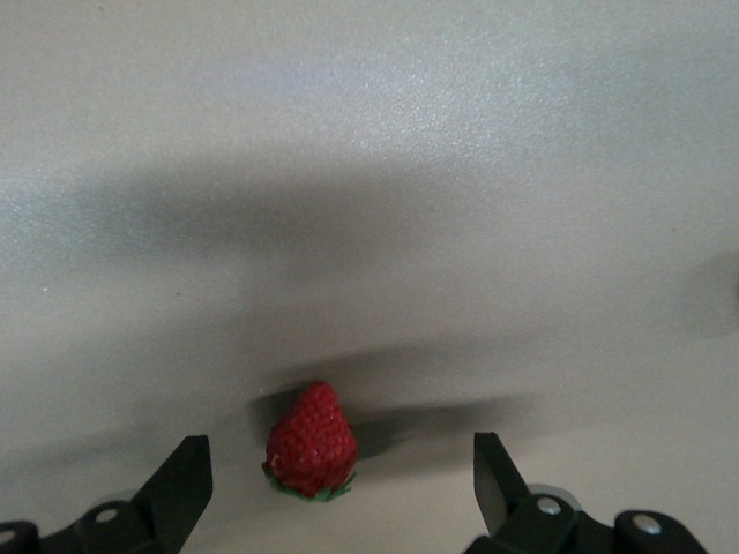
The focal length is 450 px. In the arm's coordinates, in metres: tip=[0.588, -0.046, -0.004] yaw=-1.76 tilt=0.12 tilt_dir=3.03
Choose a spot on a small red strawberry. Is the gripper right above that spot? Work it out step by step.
Small red strawberry: at (312, 444)
Going straight down, the gripper lands at: (343, 441)
Error right in the picture ≈ -0.009 m
Error up in the picture ≈ 0.010 m
Picture right, in the arm's axes = (cos(yaw), sin(yaw)) = (cos(-1.76), sin(-1.76)) = (-0.188, -0.982)
Picture up, in the arm's axes = (-sin(yaw), cos(yaw)) = (0.982, -0.188)
Move = error right × picture right + error up × picture up = -0.009 × (-0.188, -0.982) + 0.010 × (0.982, -0.188) = (0.012, 0.007) m
Goal = tip + move = (0.588, -0.046) + (0.012, 0.007) = (0.600, -0.039) m
Distance to move = √(0.012² + 0.007²) = 0.014 m
Lined up (within 0.02 m)? 0.014 < 0.02, so yes
